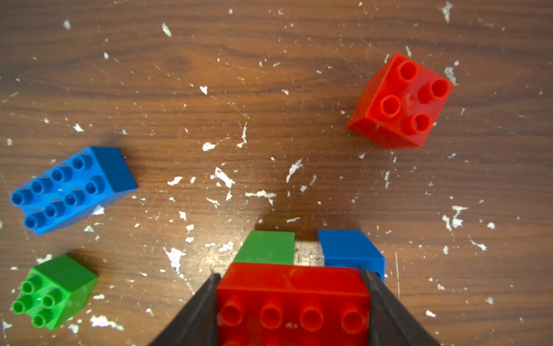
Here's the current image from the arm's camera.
- Work out how far left or right the small blue brick at x=348, y=248 is from the claw. No need to be exact.
- Right 4 cm.
- tcp to the small blue brick at x=348, y=248 along the approach axis, how far
No need to be exact.
- 2 cm.
